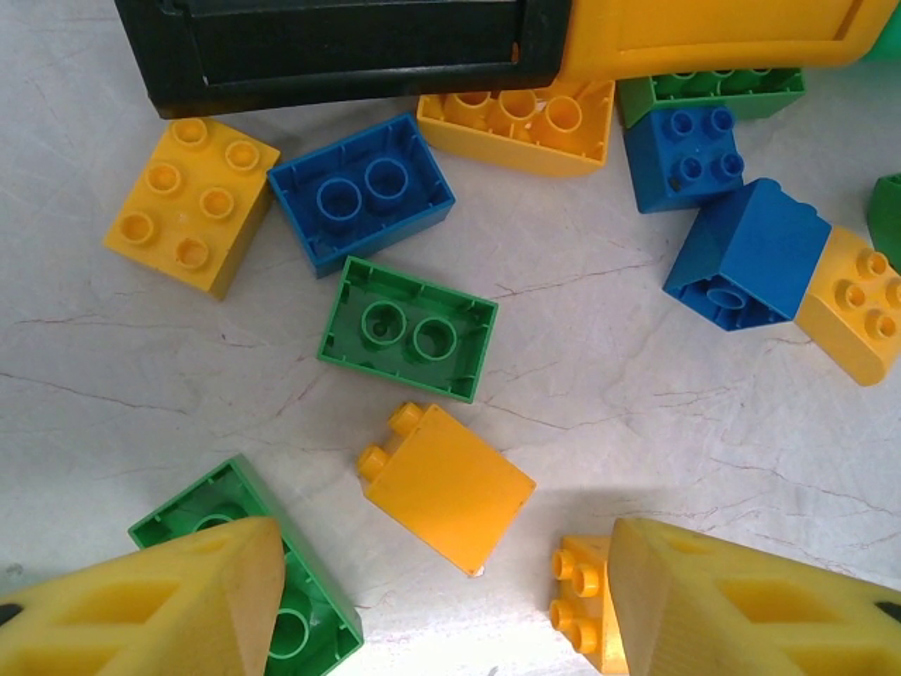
Q1. Hauling the green lego at (399, 327) over to the orange lego at (189, 218), which side of the green lego at (399, 327) is the leading side, left or right?
A1. left

Q2. If you cut the picture in two and binned the half with the orange lego at (189, 218), which half, right or left, did you bin?
A2. left

